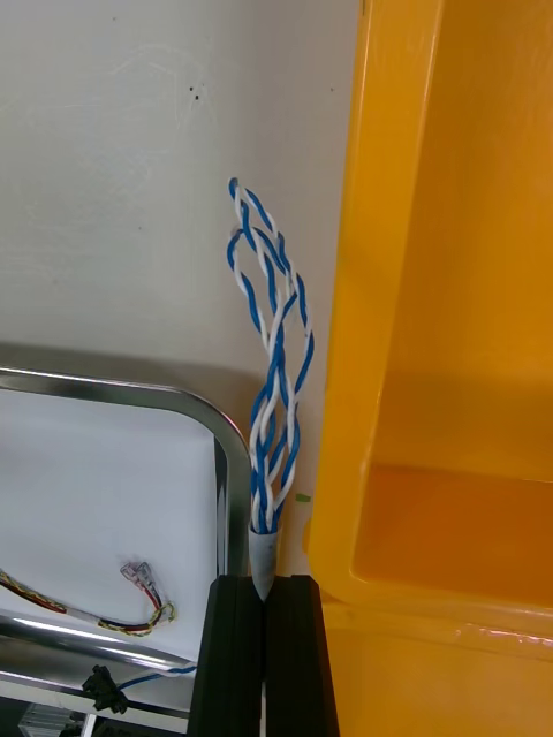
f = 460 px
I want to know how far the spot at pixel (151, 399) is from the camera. 0.193 m.
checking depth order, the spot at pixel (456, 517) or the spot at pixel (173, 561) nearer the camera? The spot at pixel (456, 517).
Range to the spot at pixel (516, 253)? 0.170 m.
